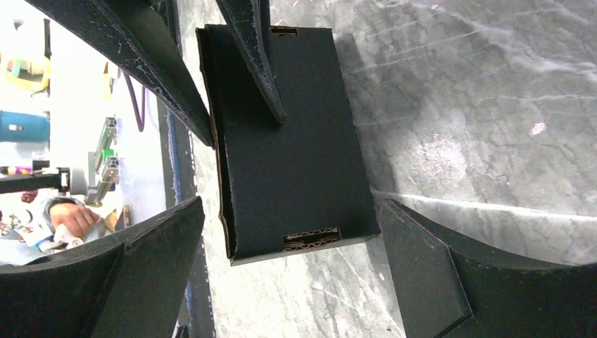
Please report the distance between the lens and pixel (x=195, y=167). Reply in plain English.

Its depth is about 40 centimetres.

Depth of pixel (x=466, y=143) minus depth of pixel (x=574, y=69)? Reply in plain English.

Around 3 centimetres deeper.

Compute the depth of pixel (x=69, y=256) in camera coordinates. Reply in plain English.

I'd estimate 8 centimetres.

How far is pixel (x=69, y=256) away from pixel (x=466, y=143)? Reply in plain English.

It comes to 16 centimetres.

From pixel (x=440, y=109), how far is pixel (x=263, y=101)? Reply in plain English.

roughly 9 centimetres

Q: distance between pixel (x=574, y=69) and pixel (x=195, y=167)? Reply in plain English.

Just about 38 centimetres.

